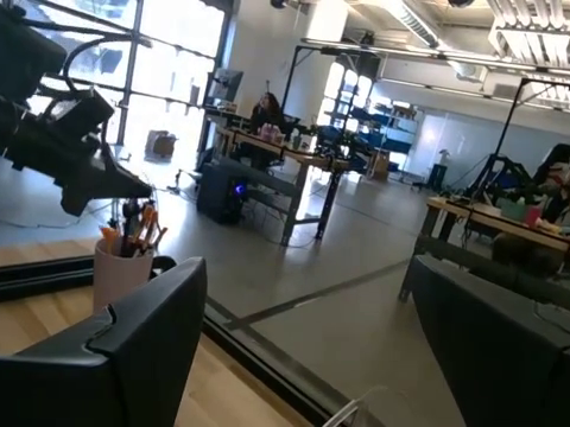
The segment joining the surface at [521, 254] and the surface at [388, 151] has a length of 2.5 metres.
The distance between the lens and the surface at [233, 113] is 4.0 metres.
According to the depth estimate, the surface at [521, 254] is 3.0 metres from the camera.
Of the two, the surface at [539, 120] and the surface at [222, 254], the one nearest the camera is the surface at [222, 254].
